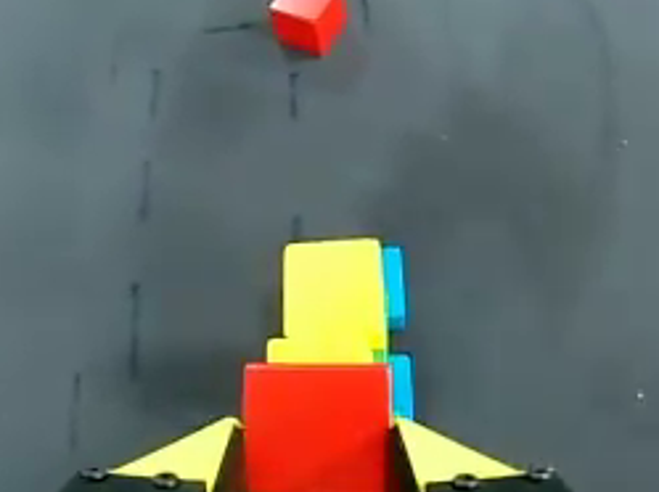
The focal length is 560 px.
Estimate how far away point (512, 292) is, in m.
0.248
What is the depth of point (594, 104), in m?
0.281
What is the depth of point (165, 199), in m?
0.292
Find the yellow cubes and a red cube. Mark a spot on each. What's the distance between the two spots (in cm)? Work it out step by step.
Yellow cubes: pixel (334, 292), depth: about 16.8 cm
Red cube: pixel (316, 432), depth: about 11.7 cm
Offset across the image: about 2.6 cm
Depth offset = 16.8 - 11.7 = 5.1 cm
Distance = sqrt(offset across the image^2 + depth offset^2) = sqrt(2.6^2 + 5.1^2) = 5.7 cm
